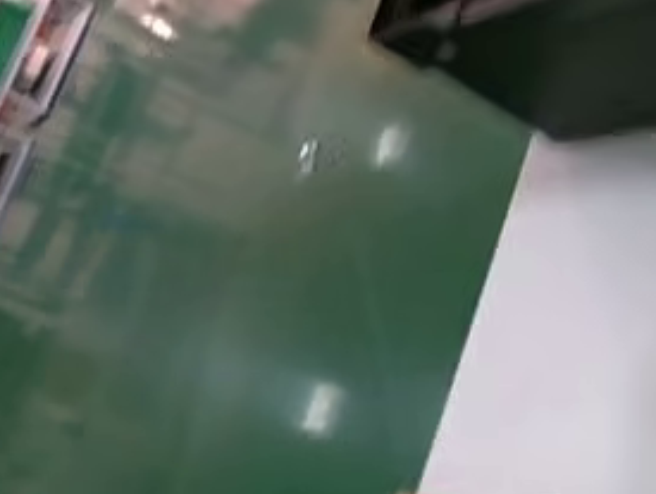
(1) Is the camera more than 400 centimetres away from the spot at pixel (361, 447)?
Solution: Nope.
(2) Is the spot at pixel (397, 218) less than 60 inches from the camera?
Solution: Nope.
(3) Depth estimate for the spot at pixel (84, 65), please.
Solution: Estimated at 655.6 centimetres.
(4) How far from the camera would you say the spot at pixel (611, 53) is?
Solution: Approximately 51.0 centimetres.
